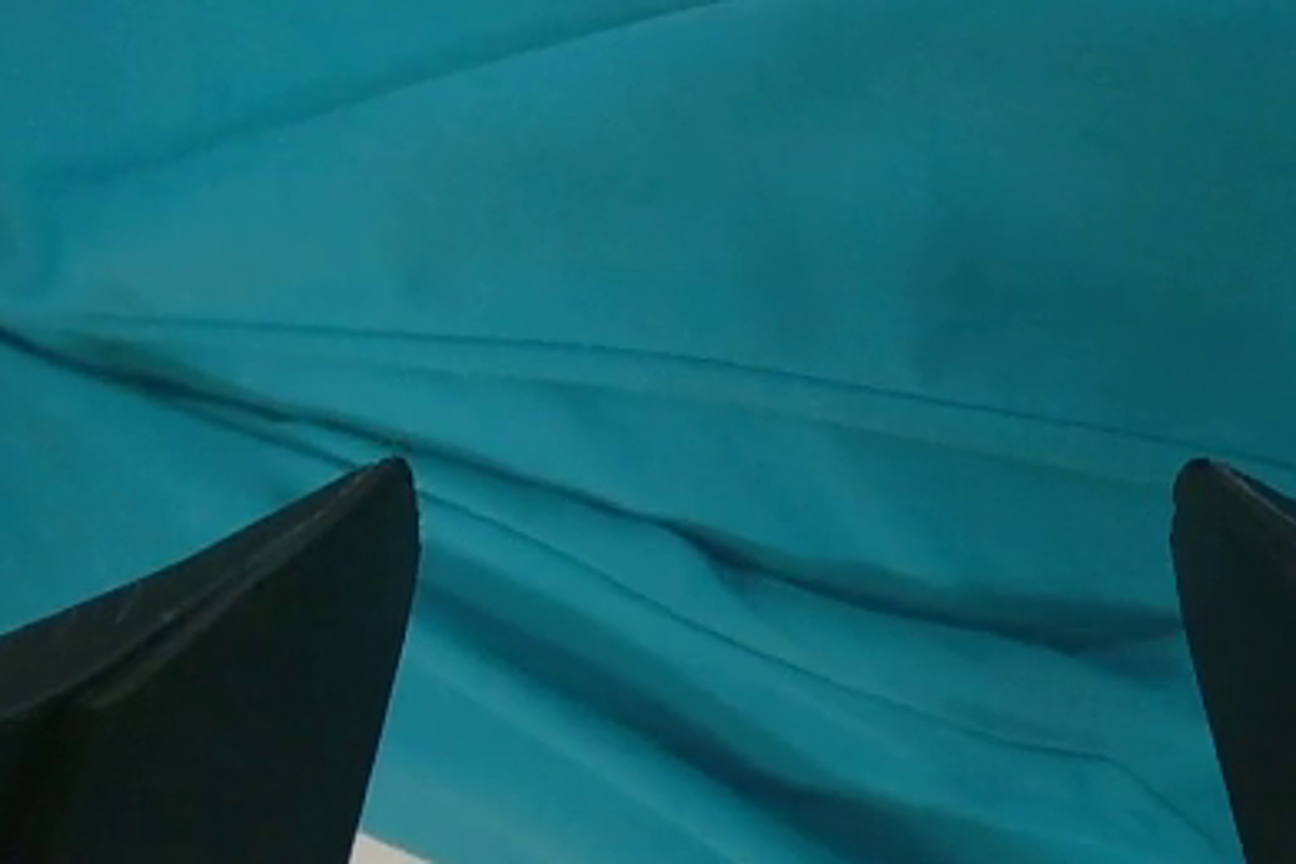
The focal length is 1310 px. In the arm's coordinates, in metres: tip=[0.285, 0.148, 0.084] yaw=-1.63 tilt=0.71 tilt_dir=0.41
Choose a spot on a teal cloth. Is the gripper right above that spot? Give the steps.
Teal cloth: pixel (795, 280)
Spot straight below the gripper: (945, 350)
Error right in the picture ~ -0.025 m
Error up in the picture ~ 0.010 m
Picture right, in the arm's axes = (cos(yaw), sin(yaw)) = (cos(-1.63), sin(-1.63)) = (-0.059, -0.998)
Picture up, in the arm's axes = (-sin(yaw), cos(yaw)) = (0.998, -0.059)
Move = error right * picture right + error up * picture up = -0.025 * (-0.059, -0.998) + 0.010 * (0.998, -0.059) = (0.011, 0.024) m
Target = tip + move = (0.285, 0.148) + (0.011, 0.024) = (0.296, 0.172) m
Distance to move = sqrt(0.011**2 + 0.024**2) = 0.026 m
Lined up (within 0.02 m)? 0.026 >= 0.02, so no
